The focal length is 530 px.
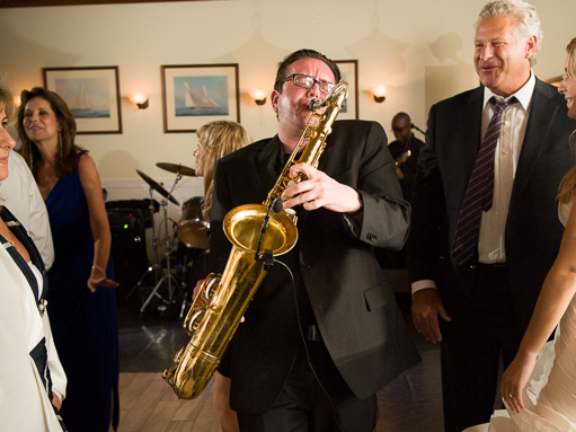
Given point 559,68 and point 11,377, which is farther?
point 559,68

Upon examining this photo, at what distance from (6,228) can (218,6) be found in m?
6.65

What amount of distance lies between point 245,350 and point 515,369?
31.3 inches

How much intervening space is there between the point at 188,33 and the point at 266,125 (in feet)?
5.49

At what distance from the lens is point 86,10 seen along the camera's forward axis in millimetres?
7641

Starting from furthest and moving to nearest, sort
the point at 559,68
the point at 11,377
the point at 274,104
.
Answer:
the point at 559,68, the point at 274,104, the point at 11,377

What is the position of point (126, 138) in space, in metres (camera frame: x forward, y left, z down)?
(7.81, 2.34, -1.12)

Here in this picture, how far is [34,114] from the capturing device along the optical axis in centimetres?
264

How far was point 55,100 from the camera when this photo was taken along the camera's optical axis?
8.86 feet

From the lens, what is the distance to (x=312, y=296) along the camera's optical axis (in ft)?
5.12

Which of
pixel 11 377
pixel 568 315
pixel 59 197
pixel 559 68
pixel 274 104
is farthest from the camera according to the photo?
pixel 559 68

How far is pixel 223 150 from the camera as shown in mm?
3147

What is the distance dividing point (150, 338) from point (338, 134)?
397 centimetres

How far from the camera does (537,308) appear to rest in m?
1.44

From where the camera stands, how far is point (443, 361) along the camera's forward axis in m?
2.08

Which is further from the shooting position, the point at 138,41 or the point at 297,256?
the point at 138,41

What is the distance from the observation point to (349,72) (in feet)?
24.5

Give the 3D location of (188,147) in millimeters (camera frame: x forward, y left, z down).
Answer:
(7770, 1432, -989)

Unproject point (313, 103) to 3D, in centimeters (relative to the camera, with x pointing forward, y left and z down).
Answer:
(163, -8, -34)

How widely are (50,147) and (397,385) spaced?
277cm

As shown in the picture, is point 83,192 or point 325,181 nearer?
point 325,181

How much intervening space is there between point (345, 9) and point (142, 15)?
283 cm

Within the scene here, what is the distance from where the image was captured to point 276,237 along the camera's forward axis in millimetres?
1517
